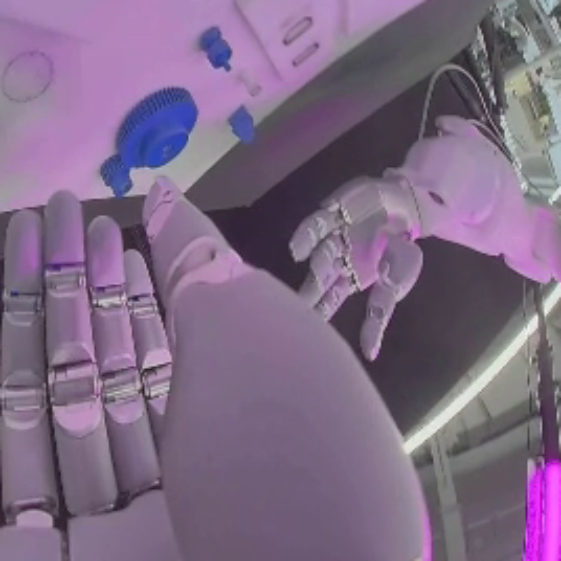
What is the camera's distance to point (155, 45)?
11.9 cm

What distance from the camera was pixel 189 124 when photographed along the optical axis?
0.181 m

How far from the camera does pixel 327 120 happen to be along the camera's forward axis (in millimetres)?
479

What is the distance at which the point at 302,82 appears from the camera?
277 mm

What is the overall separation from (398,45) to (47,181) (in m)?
0.407

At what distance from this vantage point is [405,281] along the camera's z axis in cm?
25.0

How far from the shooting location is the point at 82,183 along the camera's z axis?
169mm

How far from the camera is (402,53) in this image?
359 mm

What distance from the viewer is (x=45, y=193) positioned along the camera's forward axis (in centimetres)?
14.3

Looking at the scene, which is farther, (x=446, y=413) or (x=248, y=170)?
(x=446, y=413)

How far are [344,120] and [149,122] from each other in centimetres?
48.9

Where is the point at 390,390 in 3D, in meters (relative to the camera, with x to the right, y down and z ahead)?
(0.485, 0.363, 1.156)

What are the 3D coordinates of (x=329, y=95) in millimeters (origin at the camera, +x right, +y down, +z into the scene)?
(75, -203, 366)

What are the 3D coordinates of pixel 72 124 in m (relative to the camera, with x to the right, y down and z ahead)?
(-0.109, -0.073, 0.118)

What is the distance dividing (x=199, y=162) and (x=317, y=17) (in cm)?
17.5

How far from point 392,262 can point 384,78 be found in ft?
1.045

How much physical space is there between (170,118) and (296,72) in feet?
0.429

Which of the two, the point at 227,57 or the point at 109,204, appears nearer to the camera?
the point at 227,57

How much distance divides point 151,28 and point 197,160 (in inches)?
7.30

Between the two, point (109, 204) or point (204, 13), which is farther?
point (109, 204)

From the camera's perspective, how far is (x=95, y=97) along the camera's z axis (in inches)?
4.59

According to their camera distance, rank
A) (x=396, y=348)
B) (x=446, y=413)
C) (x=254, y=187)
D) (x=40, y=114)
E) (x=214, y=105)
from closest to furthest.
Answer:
1. (x=40, y=114)
2. (x=214, y=105)
3. (x=254, y=187)
4. (x=396, y=348)
5. (x=446, y=413)

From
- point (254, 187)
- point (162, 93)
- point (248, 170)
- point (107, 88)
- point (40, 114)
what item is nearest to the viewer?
point (40, 114)
